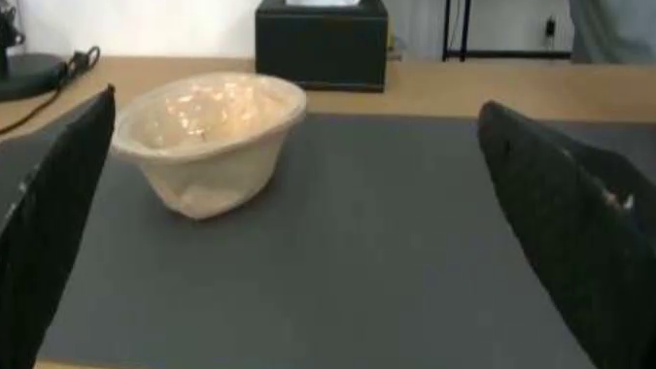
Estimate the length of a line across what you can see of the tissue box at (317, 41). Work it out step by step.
Real size ~ 19.7 cm
Edge pixels: (256, 41), (386, 41)
Size in pixels = 386 - 256 = 130 px
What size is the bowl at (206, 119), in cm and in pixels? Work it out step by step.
Real size ~ 14.0 cm
Edge pixels: (170, 83), (267, 181)
Size in pixels = sqrt((267 - 170)**2 + (181 - 83)**2) = 138 px
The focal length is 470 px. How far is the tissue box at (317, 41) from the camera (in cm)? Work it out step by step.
Depth = focal length * real size / size in pixels = 470 * 19.7 / 130 = 71.2 cm
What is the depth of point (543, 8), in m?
2.762
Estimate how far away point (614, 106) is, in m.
0.676
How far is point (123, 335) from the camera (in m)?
0.346
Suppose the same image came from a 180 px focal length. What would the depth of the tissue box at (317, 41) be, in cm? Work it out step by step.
Depth = focal length * real size / size in pixels = 180 * 19.7 / 130 = 27.3 cm
